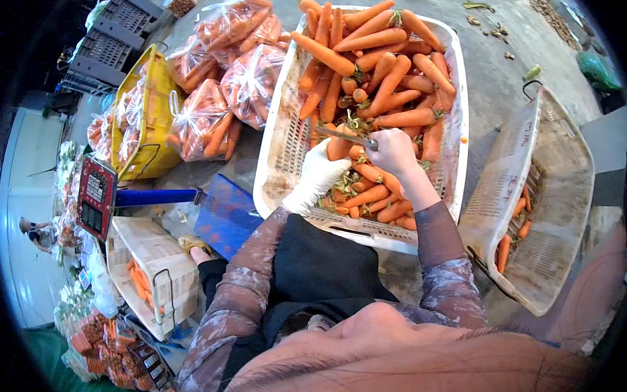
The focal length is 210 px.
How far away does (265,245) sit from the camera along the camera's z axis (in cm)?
35.7

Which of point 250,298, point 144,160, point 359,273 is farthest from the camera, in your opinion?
point 144,160

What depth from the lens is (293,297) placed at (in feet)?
1.073

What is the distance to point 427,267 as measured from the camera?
0.352 meters

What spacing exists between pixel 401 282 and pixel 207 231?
2.682 ft

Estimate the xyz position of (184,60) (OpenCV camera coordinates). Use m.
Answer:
(-0.599, -0.627, 0.696)

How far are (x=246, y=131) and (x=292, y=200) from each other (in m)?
0.605

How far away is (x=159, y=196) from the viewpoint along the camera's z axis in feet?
2.634

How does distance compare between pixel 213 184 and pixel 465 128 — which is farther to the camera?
pixel 213 184

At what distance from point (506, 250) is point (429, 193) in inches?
25.50

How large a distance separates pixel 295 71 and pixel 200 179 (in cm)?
71.5

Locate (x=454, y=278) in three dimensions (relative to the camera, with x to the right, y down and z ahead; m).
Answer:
(0.229, 0.135, 0.271)

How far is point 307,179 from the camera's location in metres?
0.388

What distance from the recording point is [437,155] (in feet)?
1.683

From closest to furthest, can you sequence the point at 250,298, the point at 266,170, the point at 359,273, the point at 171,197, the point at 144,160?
the point at 250,298 → the point at 359,273 → the point at 266,170 → the point at 144,160 → the point at 171,197

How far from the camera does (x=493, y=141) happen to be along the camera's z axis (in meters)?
0.602

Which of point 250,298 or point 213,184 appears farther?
point 213,184

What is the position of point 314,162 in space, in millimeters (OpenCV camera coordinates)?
(2, -62, 386)

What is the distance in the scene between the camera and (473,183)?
0.669 m

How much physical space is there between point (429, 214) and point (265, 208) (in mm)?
348

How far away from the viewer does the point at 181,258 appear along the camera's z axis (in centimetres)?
80.0

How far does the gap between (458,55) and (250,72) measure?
65.6 cm
